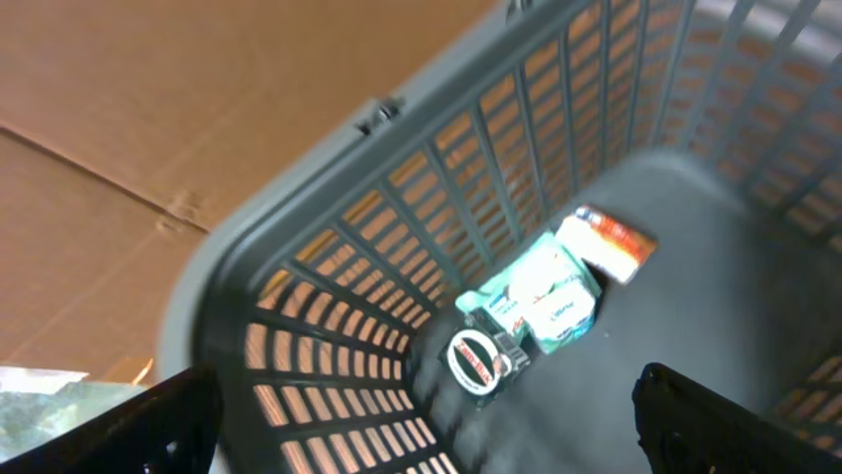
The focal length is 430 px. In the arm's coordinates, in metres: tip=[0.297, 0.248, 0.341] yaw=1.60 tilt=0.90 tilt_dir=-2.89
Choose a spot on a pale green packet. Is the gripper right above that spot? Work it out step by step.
Pale green packet: pixel (536, 298)
Where the gripper would land: (517, 417)
Gap right in the picture ≈ 0.026 m
Gap up in the picture ≈ 0.097 m
Picture right, in the arm's axes = (cos(yaw), sin(yaw)) = (cos(1.60), sin(1.60)) = (-0.029, 1.000)
Picture up, in the arm's axes = (-sin(yaw), cos(yaw)) = (-1.000, -0.029)
Move = gap right * picture right + gap up * picture up = 0.026 * (-0.029, 1.000) + 0.097 * (-1.000, -0.029) = (-0.098, 0.023) m
Target = tip + move = (0.297, 0.248) + (-0.098, 0.023) = (0.199, 0.271) m
Length of the move = sqrt((-0.098)^2 + 0.023^2) = 0.101 m
Lined up (within 0.02 m)? 0.101 >= 0.02, so no
